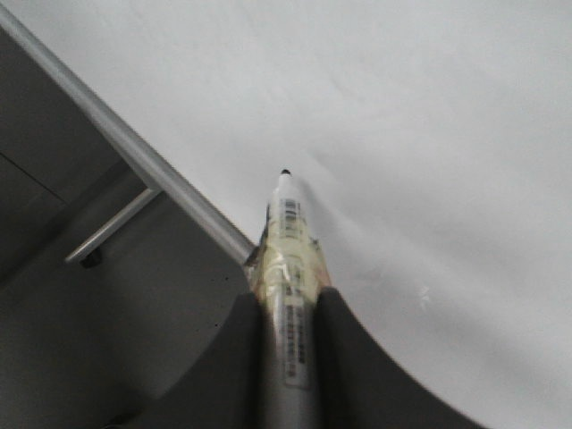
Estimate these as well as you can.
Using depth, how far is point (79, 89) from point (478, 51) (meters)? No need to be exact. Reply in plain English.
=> Point (79, 89) and point (478, 51) sit about 0.29 meters from each other.
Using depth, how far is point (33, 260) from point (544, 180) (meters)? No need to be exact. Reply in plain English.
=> Point (33, 260) and point (544, 180) sit about 1.32 meters from each other.
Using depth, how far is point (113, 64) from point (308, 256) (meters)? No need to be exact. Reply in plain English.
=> Point (113, 64) and point (308, 256) sit about 0.23 meters from each other.
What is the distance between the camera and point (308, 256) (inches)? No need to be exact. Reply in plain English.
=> The distance from the camera to point (308, 256) is 5 inches.
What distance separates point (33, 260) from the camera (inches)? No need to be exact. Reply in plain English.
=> Along the camera's viewing axis, point (33, 260) is 47 inches out.
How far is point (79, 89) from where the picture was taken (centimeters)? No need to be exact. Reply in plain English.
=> Point (79, 89) lies at roughly 33 centimeters from the camera.
